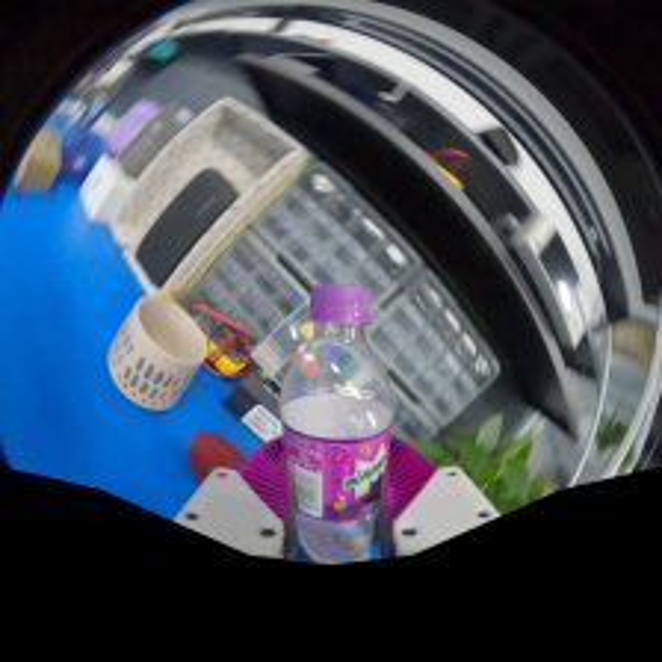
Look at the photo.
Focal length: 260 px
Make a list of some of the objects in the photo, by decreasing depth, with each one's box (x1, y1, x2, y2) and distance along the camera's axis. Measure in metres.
1. clear plastic organizer box: [369, 269, 499, 426], 0.458 m
2. clear plastic organizer box: [180, 228, 307, 343], 0.449 m
3. clear plastic organizer box: [254, 163, 423, 307], 0.429 m
4. black box with white label: [222, 369, 281, 443], 0.336 m
5. green leafy plant: [411, 414, 559, 514], 0.290 m
6. dark red oval object: [189, 431, 245, 482], 0.252 m
7. beige perforated cup: [106, 296, 207, 411], 0.182 m

